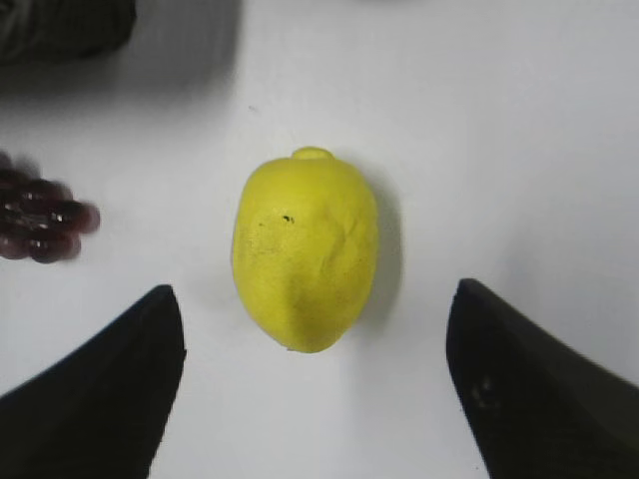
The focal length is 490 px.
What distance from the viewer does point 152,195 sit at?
0.737 feet

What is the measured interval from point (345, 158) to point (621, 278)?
11.6 centimetres

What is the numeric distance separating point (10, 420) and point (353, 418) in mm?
167

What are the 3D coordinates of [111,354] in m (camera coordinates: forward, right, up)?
(0.086, -0.037, -0.023)

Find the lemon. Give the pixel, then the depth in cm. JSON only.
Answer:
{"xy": [306, 250], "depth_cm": 17.1}

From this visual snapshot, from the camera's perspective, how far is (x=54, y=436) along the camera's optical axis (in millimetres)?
64

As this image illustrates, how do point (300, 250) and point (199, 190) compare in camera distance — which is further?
point (199, 190)

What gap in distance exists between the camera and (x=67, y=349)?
239mm

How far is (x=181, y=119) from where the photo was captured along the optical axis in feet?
0.722

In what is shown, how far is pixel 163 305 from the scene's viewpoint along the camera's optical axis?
106 millimetres

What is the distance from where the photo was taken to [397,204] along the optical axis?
0.203m

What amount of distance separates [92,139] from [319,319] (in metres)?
0.140

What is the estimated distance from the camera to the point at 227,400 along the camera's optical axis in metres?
0.224

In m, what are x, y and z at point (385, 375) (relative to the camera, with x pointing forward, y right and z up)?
(0.209, 0.027, -0.066)

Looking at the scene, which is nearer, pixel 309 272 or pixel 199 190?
pixel 309 272

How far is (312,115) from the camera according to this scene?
20.8cm

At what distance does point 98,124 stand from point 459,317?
19.1 cm

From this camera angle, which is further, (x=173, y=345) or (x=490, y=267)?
(x=490, y=267)
